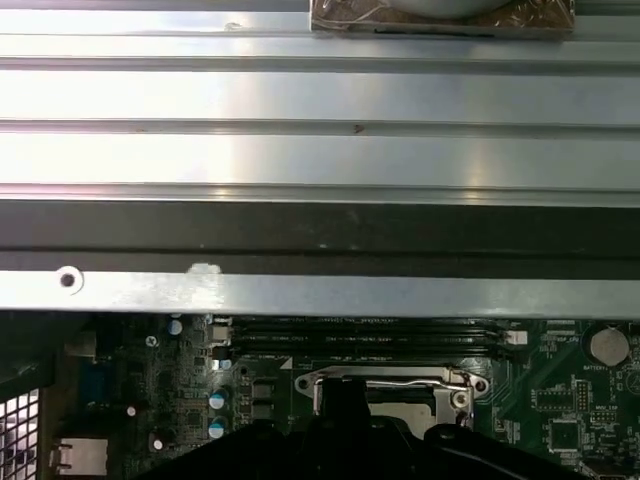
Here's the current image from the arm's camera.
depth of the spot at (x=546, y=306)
6.5 centimeters.
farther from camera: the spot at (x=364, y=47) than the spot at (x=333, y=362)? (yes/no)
Yes.
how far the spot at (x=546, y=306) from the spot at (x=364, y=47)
22.6 centimeters.
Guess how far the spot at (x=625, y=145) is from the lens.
24.4 centimeters.
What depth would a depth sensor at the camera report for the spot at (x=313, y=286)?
6.5 centimeters.
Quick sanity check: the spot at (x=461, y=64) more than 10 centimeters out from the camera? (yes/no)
Yes.
